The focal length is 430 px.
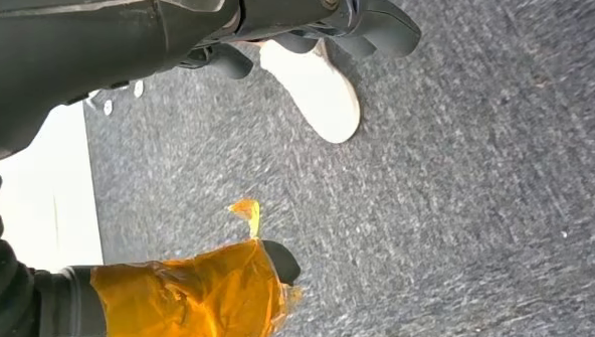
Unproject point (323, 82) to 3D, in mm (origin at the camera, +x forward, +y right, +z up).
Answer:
(725, 43, 144)

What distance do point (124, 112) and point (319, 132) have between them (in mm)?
813

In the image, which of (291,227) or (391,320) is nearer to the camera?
(391,320)

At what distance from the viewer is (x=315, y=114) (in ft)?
2.447

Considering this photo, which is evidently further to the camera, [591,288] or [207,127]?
[207,127]

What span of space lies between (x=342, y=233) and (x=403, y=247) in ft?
0.384

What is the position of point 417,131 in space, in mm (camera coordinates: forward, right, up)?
(640, 178, 56)

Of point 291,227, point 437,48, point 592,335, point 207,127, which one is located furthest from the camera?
point 207,127

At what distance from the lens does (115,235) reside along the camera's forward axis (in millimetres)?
1321

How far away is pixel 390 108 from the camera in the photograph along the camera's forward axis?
67.3 cm

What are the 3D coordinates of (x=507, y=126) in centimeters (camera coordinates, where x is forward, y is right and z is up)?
(55.2, 27.0, 5.5)

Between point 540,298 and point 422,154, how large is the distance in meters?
0.238

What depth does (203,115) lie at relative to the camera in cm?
102.7

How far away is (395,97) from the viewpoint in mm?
668

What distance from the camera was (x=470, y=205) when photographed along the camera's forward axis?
0.581 meters

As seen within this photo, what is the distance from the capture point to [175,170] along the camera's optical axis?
1.104 meters

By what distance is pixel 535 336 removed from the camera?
52.0 cm

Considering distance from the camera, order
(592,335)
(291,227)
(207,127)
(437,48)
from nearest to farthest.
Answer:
1. (592,335)
2. (437,48)
3. (291,227)
4. (207,127)

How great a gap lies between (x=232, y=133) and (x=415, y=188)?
45.2cm

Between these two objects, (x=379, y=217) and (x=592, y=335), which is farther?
(x=379, y=217)

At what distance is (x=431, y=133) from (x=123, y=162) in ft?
3.261

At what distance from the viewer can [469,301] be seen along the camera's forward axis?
22.70 inches

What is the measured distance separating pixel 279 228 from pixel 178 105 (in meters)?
0.476
